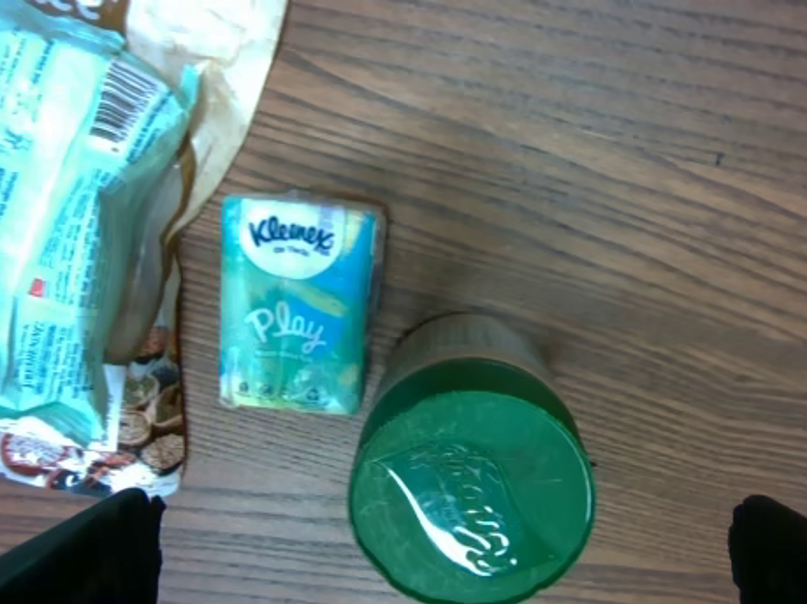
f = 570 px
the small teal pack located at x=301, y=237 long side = 7.5 cm
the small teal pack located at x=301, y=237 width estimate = 5.1 cm
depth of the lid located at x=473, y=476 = 14.6 cm
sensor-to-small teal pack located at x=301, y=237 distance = 19.2 cm
